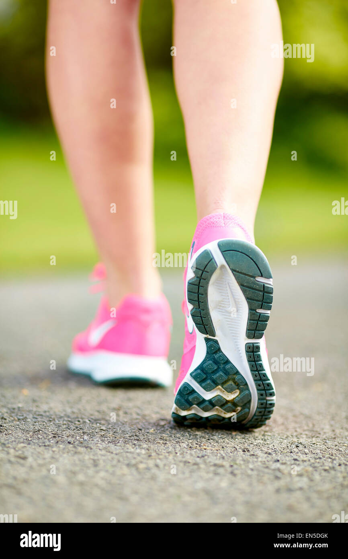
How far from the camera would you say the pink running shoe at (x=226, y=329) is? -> 85.7 centimetres.
